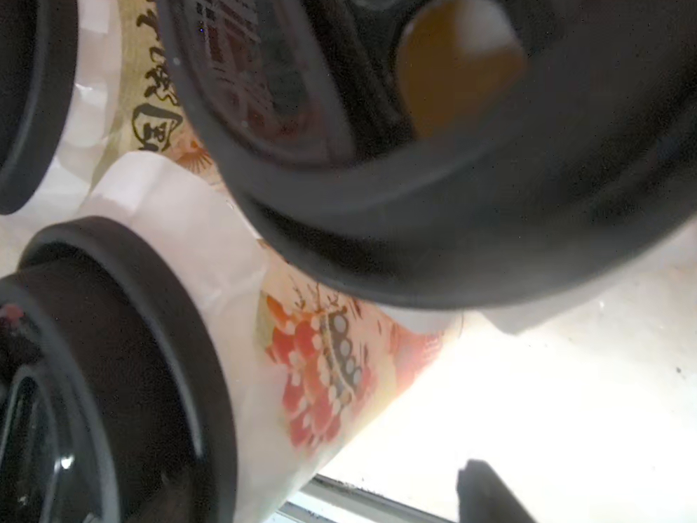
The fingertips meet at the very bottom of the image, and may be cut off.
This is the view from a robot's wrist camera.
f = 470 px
Operator: In the image seen by the wrist camera, must the arm shift upward or downward to aim at the black lid at x=117, y=411? Use a full sentence.
Robot: For pointing at the black lid at x=117, y=411, the required shift in the wrist image is up.
Operator: Does the black lid at x=117, y=411 appear on the right-hand side relative to the gripper?
Robot: Nope
Operator: What's the depth to the black lid at x=117, y=411, in centimeters? Use a full sentence.
Robot: The camera sees the black lid at x=117, y=411 at a depth of 8.6 cm.
